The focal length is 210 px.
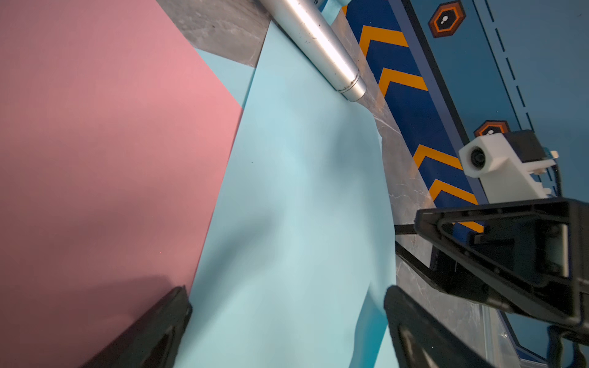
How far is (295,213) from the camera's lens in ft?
0.51

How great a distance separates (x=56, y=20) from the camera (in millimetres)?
93

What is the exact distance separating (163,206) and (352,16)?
0.47m

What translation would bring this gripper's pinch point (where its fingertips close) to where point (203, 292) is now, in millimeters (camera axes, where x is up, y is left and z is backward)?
(-3, 43, -10)

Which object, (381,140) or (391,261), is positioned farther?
(381,140)

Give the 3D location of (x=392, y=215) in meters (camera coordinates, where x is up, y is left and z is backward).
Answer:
(-0.042, -0.136, -0.268)

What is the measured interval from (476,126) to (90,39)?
513mm

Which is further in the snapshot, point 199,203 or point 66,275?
point 199,203

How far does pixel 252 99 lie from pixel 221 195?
0.08 m

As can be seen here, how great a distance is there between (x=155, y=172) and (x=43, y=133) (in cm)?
4.0

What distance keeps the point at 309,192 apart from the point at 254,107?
77 millimetres

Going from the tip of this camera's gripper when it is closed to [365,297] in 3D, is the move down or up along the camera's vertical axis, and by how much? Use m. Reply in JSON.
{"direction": "down", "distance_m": 0.048}

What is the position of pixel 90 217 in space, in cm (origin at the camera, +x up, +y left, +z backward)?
(-1.4, 8.2, -8.5)

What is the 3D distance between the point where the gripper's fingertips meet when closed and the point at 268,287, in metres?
0.04

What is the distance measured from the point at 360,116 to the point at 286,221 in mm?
195

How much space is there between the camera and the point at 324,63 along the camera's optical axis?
8.59 inches

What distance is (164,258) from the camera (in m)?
0.10

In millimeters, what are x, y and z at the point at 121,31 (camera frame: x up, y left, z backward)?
(75, 89, -110)

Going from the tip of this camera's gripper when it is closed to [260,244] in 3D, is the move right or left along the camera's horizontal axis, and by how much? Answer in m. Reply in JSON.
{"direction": "left", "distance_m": 0.018}

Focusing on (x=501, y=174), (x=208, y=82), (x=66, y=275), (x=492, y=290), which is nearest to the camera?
(x=66, y=275)

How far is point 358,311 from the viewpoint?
17.7 cm

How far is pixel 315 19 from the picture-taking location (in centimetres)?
19.2

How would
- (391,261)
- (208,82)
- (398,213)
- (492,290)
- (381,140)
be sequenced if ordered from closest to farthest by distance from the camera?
(208,82) → (492,290) → (391,261) → (398,213) → (381,140)

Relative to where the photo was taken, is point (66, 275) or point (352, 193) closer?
point (66, 275)

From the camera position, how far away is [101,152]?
9.2 centimetres

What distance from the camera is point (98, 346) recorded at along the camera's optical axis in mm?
78

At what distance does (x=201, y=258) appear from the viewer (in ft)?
0.35
